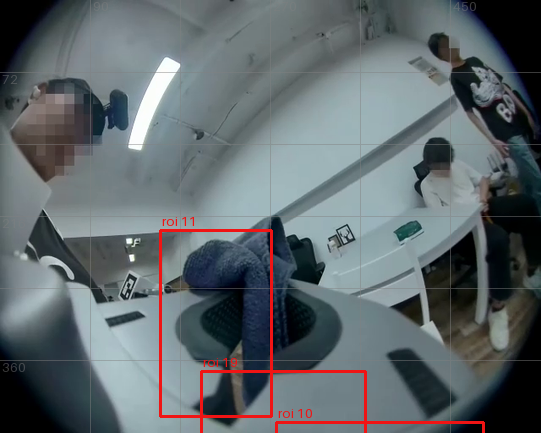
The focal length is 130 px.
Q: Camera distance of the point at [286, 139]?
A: about 1.58 m
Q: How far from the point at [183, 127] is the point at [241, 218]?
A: about 1.80 m
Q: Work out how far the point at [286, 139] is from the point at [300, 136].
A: about 0.21 m
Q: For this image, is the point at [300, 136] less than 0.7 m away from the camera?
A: nope
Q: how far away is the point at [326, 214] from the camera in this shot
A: about 1.46 m
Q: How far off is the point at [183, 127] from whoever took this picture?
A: about 1.61 m
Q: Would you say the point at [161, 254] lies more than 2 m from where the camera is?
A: yep
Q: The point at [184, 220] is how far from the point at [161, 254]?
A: about 4.45 m
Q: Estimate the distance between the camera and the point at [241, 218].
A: about 2.03 m
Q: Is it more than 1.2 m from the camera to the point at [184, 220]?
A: yep
